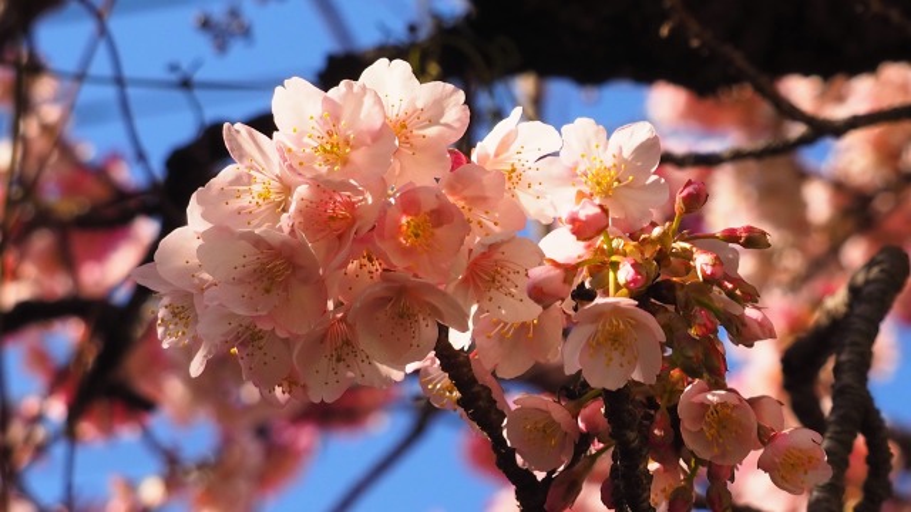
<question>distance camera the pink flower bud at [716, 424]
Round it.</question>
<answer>approx. 39 cm</answer>
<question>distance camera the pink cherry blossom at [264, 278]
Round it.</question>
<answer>approx. 39 cm</answer>
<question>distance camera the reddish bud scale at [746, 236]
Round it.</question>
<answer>approx. 41 cm</answer>
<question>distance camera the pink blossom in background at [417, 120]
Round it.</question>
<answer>approx. 41 cm</answer>
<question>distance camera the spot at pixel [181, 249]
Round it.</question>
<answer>approx. 41 cm</answer>
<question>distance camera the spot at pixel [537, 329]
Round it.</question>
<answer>approx. 41 cm</answer>
